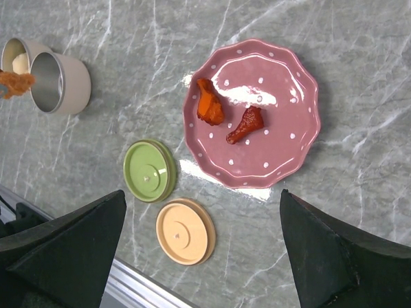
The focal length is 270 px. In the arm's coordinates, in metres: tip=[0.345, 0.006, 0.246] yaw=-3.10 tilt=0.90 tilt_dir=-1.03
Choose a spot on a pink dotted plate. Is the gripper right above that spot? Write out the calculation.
Pink dotted plate: at (288, 89)
Where the gripper would land: (296, 162)
Error right in the image: about -0.016 m
Error up in the image: about 0.089 m
Image right, in the arm's axes = (cos(yaw), sin(yaw)) = (cos(-3.10), sin(-3.10)) = (-0.999, -0.042)
Image up, in the arm's axes = (-sin(yaw), cos(yaw)) = (0.042, -0.999)
Move = error right * image right + error up * image up = -0.016 * (-0.999, -0.042) + 0.089 * (0.042, -0.999) = (0.020, -0.088) m
Goal = tip + move = (0.345, 0.006) + (0.020, -0.088) = (0.365, -0.082) m
Length of the move = sqrt(0.020^2 + (-0.088)^2) = 0.090 m
Lined up (within 0.02 m)? 0.090 >= 0.02, so no
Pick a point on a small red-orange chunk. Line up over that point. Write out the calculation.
Small red-orange chunk: at (13, 81)
Where the gripper would land: (296, 162)
Error right in the image: about -0.401 m
Error up in the image: about 0.113 m
Image right, in the arm's axes = (cos(yaw), sin(yaw)) = (cos(-3.10), sin(-3.10)) = (-0.999, -0.042)
Image up, in the arm's axes = (-sin(yaw), cos(yaw)) = (0.042, -0.999)
Move = error right * image right + error up * image up = -0.401 * (-0.999, -0.042) + 0.113 * (0.042, -0.999) = (0.405, -0.096) m
Goal = tip + move = (0.345, 0.006) + (0.405, -0.096) = (0.750, -0.090) m
Length of the move = sqrt(0.405^2 + (-0.096)^2) = 0.416 m
Lined up already (within 0.02 m)? 0.416 >= 0.02, so no
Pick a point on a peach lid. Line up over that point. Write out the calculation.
Peach lid: at (185, 232)
Where the gripper would land: (296, 162)
Error right in the image: about -0.177 m
Error up in the image: about -0.128 m
Image right, in the arm's axes = (cos(yaw), sin(yaw)) = (cos(-3.10), sin(-3.10)) = (-0.999, -0.042)
Image up, in the arm's axes = (-sin(yaw), cos(yaw)) = (0.042, -0.999)
Move = error right * image right + error up * image up = -0.177 * (-0.999, -0.042) + (-0.128) * (0.042, -0.999) = (0.171, 0.135) m
Goal = tip + move = (0.345, 0.006) + (0.171, 0.135) = (0.516, 0.141) m
Length of the move = sqrt(0.171^2 + 0.135^2) = 0.218 m
Lined up already (within 0.02 m)? 0.218 >= 0.02, so no
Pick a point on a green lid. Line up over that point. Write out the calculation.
Green lid: at (149, 171)
Where the gripper would land: (296, 162)
Error right in the image: about -0.252 m
Error up in the image: about -0.033 m
Image right, in the arm's axes = (cos(yaw), sin(yaw)) = (cos(-3.10), sin(-3.10)) = (-0.999, -0.042)
Image up, in the arm's axes = (-sin(yaw), cos(yaw)) = (0.042, -0.999)
Move = error right * image right + error up * image up = -0.252 * (-0.999, -0.042) + (-0.033) * (0.042, -0.999) = (0.250, 0.044) m
Goal = tip + move = (0.345, 0.006) + (0.250, 0.044) = (0.595, 0.050) m
Length of the move = sqrt(0.250^2 + 0.044^2) = 0.254 m
Lined up already (within 0.02 m)? 0.254 >= 0.02, so no
